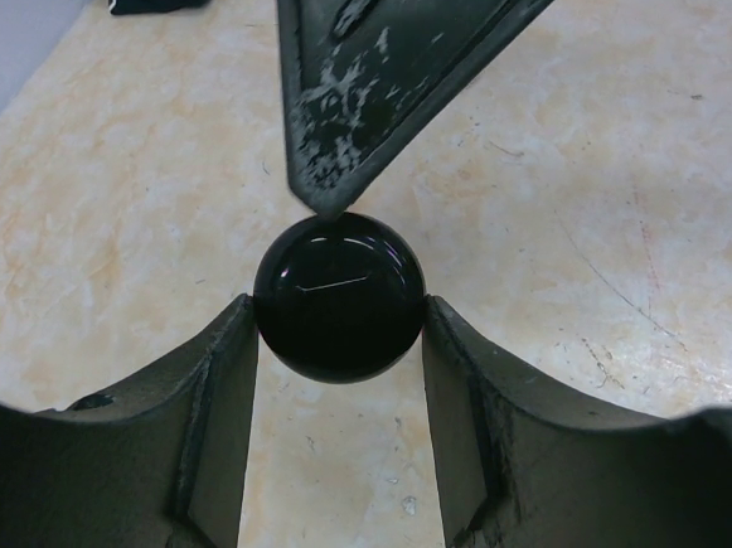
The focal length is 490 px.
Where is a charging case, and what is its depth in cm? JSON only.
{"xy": [338, 296], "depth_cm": 13.0}
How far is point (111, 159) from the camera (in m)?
0.45
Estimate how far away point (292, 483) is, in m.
0.29
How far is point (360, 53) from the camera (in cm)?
9.0
